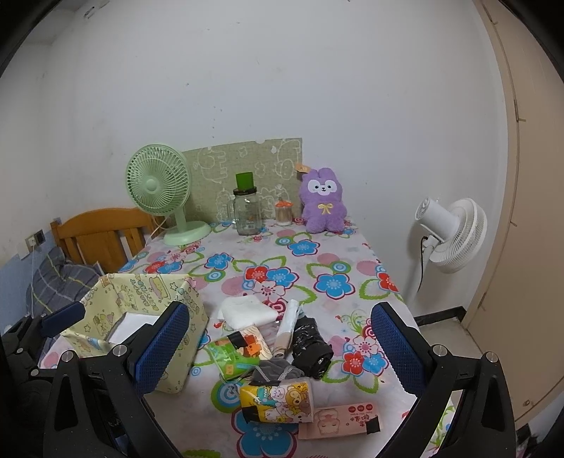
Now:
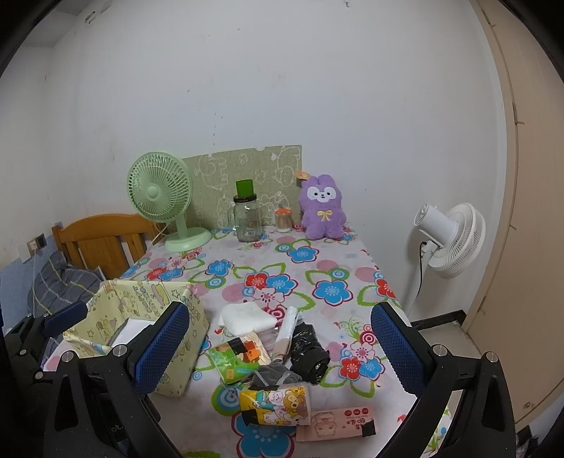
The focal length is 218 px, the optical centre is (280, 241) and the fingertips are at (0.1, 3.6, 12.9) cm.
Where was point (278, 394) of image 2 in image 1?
[280, 390]
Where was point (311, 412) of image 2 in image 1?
[313, 408]
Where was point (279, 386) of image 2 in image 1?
[281, 382]
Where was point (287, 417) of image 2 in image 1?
[289, 414]
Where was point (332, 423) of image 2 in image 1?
[335, 420]
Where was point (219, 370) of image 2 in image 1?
[219, 365]
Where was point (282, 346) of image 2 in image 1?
[284, 340]
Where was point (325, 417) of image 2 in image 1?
[328, 414]
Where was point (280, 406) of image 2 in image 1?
[282, 403]
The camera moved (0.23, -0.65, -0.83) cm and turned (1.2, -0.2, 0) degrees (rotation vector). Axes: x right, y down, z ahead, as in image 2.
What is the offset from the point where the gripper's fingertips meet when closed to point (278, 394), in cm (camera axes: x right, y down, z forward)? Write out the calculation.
In image 1: (280, 390)
Lens distortion: too large to triangulate
Estimated depth ≈ 18.3 cm
Right of the camera ≈ -0.2 cm
Down from the camera ≈ 15.8 cm
Offset = (right, down, depth) − fingertips = (-0.2, 15.8, 18.3) − (0.1, 3.6, 12.9) = (-0.3, 12.2, 5.4) cm
Between the fingers? no
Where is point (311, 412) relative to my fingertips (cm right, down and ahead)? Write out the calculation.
In image 1: (313, 408)
Lens distortion: too large to triangulate
Estimated depth ≈ 17.8 cm
Right of the camera ≈ 3.3 cm
Down from the camera ≈ 18.4 cm
Offset = (right, down, depth) − fingertips = (3.3, 18.4, 17.8) − (0.1, 3.6, 12.9) = (3.2, 14.8, 4.9) cm
Between the fingers? no
